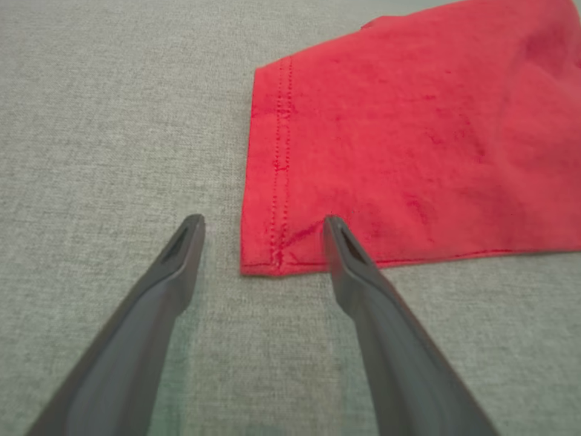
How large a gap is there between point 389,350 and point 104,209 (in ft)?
0.34

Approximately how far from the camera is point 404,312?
7.3cm

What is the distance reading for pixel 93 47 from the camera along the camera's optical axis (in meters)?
0.16

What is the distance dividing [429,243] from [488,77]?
0.09 metres

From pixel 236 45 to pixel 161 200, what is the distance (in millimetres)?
127

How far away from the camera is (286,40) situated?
0.20 m

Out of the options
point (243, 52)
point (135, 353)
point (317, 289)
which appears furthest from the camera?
point (243, 52)

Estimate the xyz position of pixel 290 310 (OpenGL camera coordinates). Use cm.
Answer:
(0.0, -3.1, -10.2)

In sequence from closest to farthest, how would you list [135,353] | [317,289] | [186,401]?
[135,353] → [186,401] → [317,289]

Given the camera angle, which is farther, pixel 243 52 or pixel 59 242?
pixel 243 52

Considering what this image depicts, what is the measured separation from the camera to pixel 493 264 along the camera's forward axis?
0.422 ft

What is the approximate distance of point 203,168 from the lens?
124mm

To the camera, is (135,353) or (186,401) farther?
(186,401)

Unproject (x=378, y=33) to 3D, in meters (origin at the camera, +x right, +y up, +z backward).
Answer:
(0.046, 0.096, -0.155)

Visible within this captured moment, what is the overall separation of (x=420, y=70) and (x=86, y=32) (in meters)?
0.20

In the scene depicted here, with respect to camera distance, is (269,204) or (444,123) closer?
(269,204)

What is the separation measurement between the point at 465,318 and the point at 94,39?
241 mm

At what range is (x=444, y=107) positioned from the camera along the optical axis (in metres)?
0.14

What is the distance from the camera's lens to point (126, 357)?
0.06m

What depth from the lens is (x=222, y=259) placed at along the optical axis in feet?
0.34

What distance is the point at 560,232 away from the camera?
5.23 inches

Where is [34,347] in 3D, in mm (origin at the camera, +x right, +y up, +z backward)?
(-77, -40, -79)

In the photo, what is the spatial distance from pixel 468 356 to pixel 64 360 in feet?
0.43
